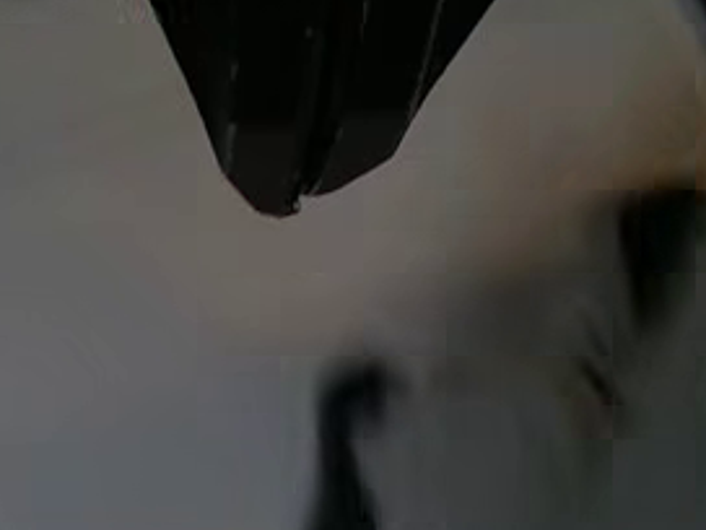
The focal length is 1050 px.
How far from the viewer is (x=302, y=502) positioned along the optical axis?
643mm

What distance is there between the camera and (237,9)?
0.076m

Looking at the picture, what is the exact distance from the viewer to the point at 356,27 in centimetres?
7.8

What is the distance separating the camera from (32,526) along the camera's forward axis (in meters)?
0.611
